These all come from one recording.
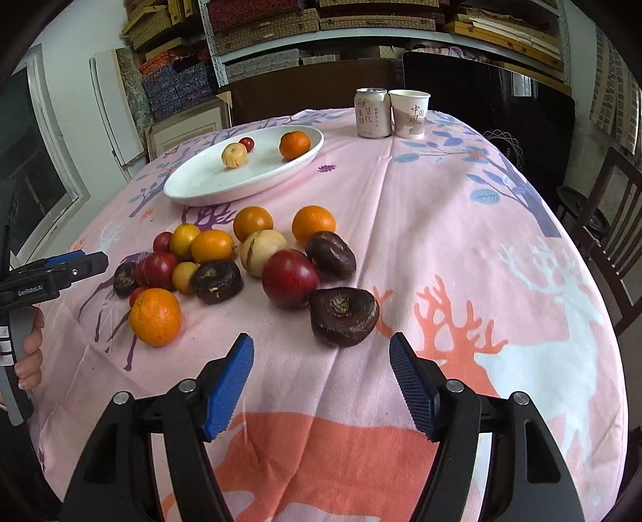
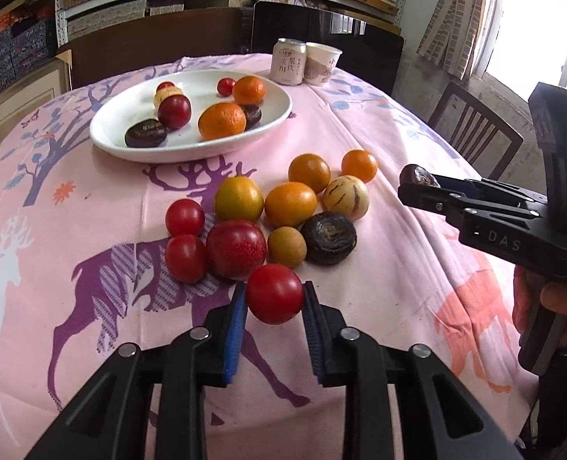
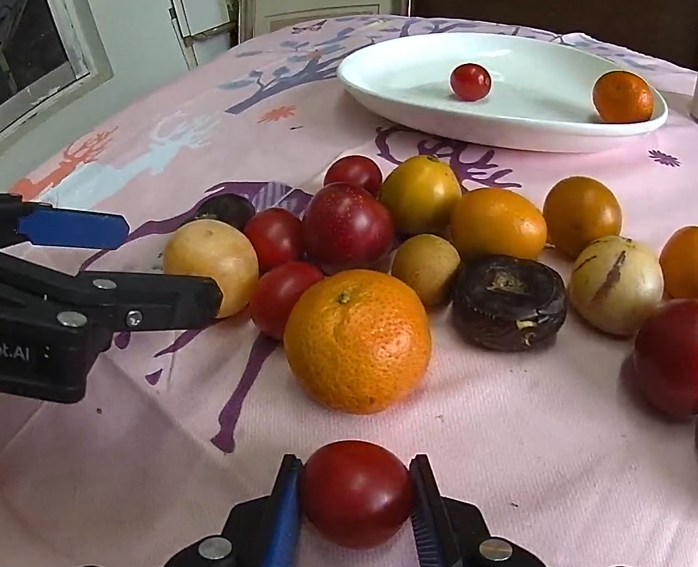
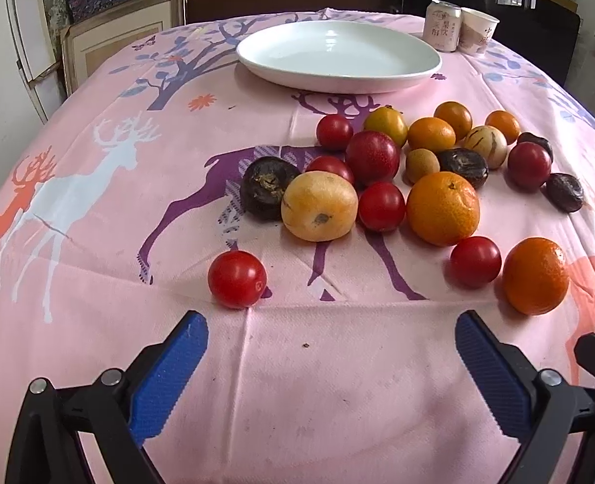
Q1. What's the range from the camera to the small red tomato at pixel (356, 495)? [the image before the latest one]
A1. 9.5cm.

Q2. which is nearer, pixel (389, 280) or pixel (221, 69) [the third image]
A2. Pixel (389, 280).

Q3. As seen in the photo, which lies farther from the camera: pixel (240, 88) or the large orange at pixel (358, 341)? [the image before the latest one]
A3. Pixel (240, 88).

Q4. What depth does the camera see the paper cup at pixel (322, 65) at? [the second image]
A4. 37.4cm.

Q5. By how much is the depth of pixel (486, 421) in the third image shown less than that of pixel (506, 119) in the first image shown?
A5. 60.1cm.

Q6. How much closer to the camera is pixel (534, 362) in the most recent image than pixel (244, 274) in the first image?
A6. 8.6cm.

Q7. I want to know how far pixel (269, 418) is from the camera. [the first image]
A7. 12.4cm.

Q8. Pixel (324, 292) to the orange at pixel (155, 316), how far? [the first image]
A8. 12.5cm.

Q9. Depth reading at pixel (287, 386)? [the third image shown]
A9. 15.3cm.

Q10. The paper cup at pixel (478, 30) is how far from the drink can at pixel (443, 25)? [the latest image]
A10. 6.7cm.

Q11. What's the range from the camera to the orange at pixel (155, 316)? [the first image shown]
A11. 15.0cm.

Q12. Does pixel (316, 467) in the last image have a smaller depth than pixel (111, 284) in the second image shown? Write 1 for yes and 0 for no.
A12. 1

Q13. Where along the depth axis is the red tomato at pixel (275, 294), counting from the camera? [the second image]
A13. 10.5cm.

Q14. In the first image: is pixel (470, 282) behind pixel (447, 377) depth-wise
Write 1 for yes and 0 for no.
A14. 1

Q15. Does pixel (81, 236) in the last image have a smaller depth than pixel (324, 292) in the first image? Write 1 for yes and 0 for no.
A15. 0

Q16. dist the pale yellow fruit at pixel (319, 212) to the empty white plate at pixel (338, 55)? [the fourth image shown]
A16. 30.6cm.

